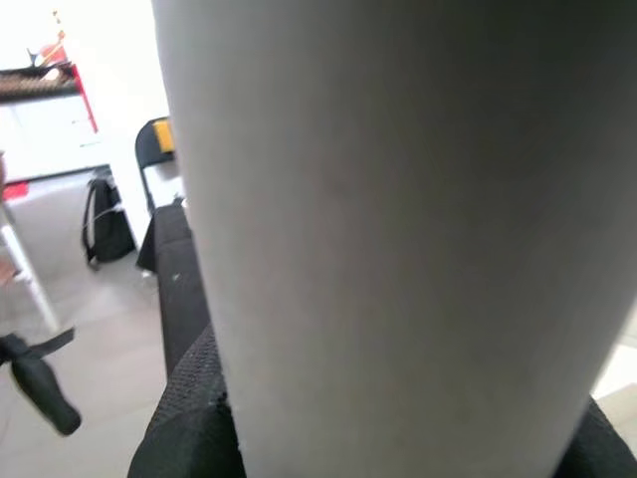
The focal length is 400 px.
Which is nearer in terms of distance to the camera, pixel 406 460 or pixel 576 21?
pixel 576 21

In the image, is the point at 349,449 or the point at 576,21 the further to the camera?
the point at 349,449

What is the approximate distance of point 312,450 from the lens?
6.3 cm

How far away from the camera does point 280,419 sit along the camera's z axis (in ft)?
0.20

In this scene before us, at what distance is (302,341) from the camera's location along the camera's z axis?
55 mm

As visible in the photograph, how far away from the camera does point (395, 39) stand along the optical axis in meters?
0.04

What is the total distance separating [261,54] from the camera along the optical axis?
0.146 feet

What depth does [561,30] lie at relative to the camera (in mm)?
40

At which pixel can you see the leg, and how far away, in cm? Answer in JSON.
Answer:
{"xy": [398, 239], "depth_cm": 4.7}

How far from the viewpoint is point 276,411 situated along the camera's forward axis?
0.06m

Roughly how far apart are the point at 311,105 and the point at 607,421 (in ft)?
0.23

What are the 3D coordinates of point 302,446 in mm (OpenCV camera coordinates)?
(-2, 34, 64)

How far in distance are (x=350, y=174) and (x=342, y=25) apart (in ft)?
0.05

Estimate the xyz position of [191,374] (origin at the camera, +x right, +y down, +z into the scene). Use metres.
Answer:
(-0.021, 0.024, 0.068)

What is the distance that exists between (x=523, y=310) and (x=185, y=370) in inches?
2.11

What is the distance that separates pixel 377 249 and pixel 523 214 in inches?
0.65

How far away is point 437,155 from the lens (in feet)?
0.14
